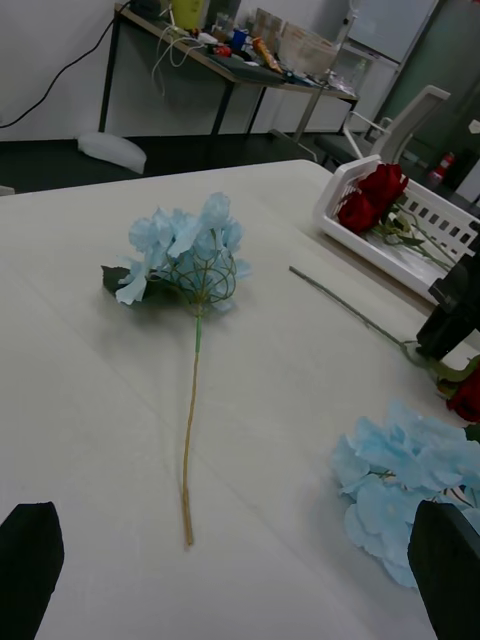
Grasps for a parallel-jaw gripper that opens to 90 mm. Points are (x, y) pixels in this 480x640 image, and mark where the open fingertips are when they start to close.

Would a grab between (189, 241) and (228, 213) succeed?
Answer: No

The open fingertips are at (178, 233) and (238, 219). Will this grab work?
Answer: No

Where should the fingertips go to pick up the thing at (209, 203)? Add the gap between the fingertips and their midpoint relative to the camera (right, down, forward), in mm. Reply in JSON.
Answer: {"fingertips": [[175, 203], [246, 249]], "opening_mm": 89, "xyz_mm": [-27, -95, 393]}

